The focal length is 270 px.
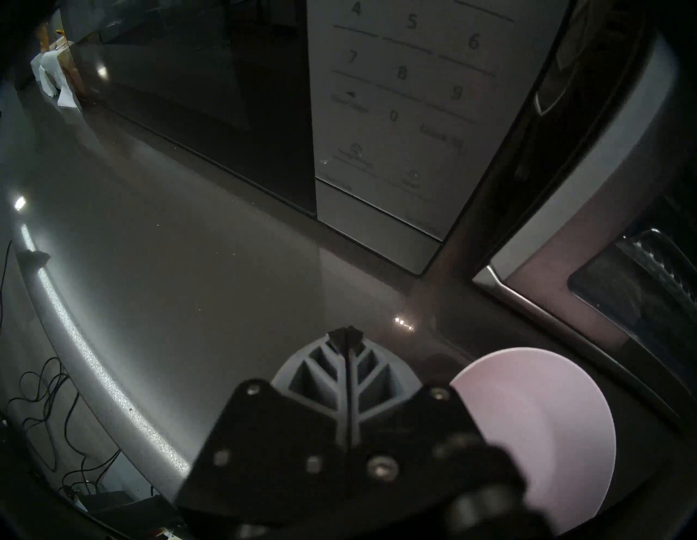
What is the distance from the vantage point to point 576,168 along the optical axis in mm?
81

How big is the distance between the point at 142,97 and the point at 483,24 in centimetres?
29.1

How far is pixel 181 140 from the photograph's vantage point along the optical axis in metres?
0.233

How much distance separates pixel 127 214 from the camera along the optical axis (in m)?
0.213

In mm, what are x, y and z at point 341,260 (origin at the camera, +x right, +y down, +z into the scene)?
(-2, -3, 198)

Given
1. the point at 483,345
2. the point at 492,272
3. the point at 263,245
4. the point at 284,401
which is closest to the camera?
the point at 284,401

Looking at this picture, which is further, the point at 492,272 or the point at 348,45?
the point at 492,272

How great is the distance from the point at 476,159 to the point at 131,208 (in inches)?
10.71

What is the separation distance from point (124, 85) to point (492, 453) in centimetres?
37.6

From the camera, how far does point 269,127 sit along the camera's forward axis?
0.486 feet

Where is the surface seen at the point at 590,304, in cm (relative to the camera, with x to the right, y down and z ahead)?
(11.7, 1.9, 10.8)

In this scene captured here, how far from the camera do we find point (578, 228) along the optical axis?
9.1cm

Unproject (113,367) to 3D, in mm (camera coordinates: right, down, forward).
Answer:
(-156, 70, 152)

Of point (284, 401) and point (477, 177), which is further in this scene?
point (477, 177)

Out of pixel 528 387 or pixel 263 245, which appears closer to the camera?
pixel 528 387

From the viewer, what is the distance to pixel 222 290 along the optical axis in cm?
18.3

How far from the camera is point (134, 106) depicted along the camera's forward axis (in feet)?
0.778

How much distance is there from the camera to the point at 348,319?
17.7 cm

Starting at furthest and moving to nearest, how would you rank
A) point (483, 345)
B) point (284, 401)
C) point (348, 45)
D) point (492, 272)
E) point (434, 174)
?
point (483, 345) > point (492, 272) > point (434, 174) > point (348, 45) > point (284, 401)

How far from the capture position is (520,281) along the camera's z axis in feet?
0.417

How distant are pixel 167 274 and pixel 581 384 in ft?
0.909

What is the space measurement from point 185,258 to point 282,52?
6.19 inches

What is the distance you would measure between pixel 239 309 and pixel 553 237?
0.594 feet
